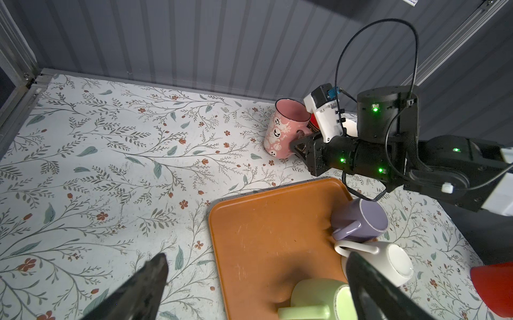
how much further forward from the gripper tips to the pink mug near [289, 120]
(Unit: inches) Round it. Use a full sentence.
The remaining forward travel before the fingers are even with the pink mug near [289, 120] is 13 inches.
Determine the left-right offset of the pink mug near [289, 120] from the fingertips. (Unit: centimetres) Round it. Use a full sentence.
Taken left-right from the claw, the pink mug near [289, 120] is located 8 centimetres to the right.
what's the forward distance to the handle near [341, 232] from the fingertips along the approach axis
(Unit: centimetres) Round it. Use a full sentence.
Along the tool axis, the handle near [341, 232] sits beyond the tool tip by 21 centimetres.
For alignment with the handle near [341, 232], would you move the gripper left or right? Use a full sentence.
To reach the handle near [341, 232], the hand has to go right.
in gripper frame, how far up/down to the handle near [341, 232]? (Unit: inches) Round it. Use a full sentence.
In the gripper's frame, the vertical correction needed to align with the handle near [341, 232] is 8 inches down.
